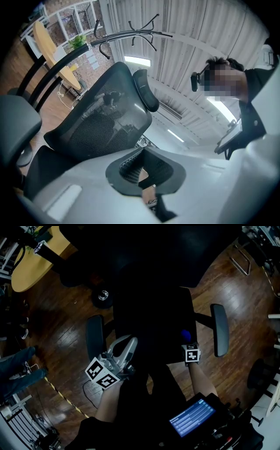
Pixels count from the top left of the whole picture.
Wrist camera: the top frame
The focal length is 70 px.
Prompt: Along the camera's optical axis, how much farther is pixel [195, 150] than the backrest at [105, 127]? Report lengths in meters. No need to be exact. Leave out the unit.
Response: 2.3

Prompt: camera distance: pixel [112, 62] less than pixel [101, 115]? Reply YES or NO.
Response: NO

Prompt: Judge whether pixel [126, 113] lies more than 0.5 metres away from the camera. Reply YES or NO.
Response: NO

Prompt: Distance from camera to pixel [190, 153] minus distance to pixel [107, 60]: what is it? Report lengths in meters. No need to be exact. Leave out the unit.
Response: 0.7

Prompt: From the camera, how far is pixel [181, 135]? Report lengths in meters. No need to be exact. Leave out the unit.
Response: 3.2

